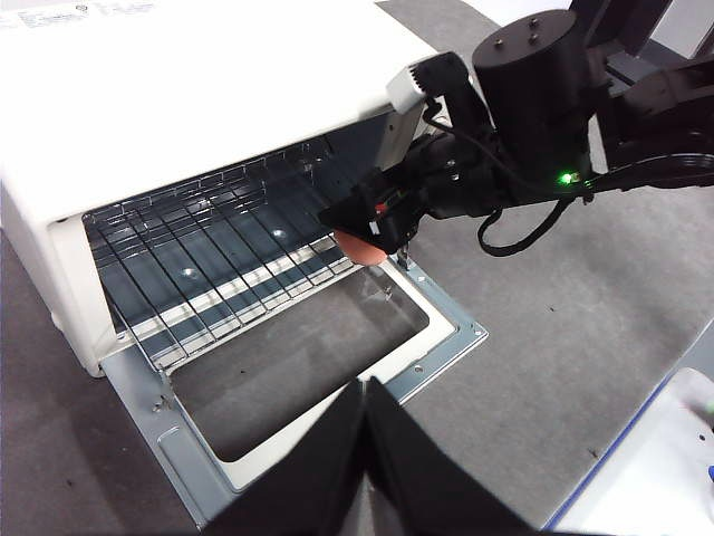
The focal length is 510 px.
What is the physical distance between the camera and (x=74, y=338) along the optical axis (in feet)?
1.164

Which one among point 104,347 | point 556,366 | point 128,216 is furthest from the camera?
point 556,366

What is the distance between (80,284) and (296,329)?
0.214 meters

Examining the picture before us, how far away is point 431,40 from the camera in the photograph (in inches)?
37.12

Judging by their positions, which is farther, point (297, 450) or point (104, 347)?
point (104, 347)

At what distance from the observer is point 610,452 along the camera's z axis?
0.476 meters

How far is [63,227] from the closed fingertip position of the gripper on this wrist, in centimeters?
22.1

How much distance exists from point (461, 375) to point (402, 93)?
27.5 centimetres

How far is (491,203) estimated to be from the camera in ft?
1.179

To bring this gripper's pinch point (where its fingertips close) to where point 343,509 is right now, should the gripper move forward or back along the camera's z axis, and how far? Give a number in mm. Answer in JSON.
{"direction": "back", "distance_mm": 35}

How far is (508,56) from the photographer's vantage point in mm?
286

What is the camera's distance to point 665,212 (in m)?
0.749

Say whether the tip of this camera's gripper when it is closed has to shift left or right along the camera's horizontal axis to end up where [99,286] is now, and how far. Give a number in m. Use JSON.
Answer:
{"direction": "left", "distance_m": 0.169}

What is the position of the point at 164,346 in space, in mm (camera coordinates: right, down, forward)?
(-161, 63, 409)

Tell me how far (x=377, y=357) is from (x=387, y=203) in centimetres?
16.9

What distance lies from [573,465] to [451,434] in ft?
0.380

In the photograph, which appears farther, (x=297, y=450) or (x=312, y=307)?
(x=312, y=307)

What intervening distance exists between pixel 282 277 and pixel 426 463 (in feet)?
1.337

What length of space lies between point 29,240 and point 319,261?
0.258 meters

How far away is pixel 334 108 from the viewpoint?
0.366 m

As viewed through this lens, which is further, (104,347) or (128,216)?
(128,216)

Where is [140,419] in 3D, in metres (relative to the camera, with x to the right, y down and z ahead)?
(-0.178, 0.119, 0.402)

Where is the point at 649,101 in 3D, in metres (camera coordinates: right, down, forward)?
(0.160, -0.094, 0.286)

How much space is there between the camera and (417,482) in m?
0.074

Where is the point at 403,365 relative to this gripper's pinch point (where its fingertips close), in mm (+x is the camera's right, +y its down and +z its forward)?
(35, 63, 360)

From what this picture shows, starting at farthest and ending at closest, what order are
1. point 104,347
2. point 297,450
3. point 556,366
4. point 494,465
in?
point 556,366, point 494,465, point 104,347, point 297,450

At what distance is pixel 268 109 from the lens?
34.9 centimetres
